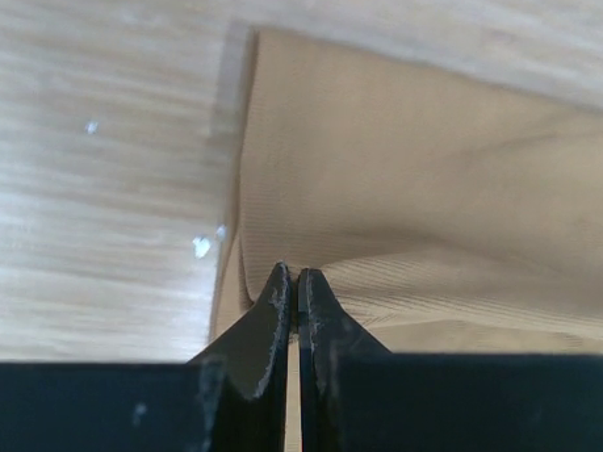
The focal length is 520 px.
Operator: distance camera point (524,208)
A. 49.3 centimeters B. 23.1 centimeters C. 10.8 centimeters D. 105.1 centimeters
Robot: B.
Operator: distance camera point (271,166)
A. 20.1 centimeters B. 33.3 centimeters
Robot: A.
Operator: distance camera point (264,91)
A. 31.9 centimeters B. 19.3 centimeters C. 52.6 centimeters D. 86.9 centimeters
Robot: B.
Operator: distance camera point (459,316)
A. 21.4 centimeters B. 13.0 centimeters
Robot: A.
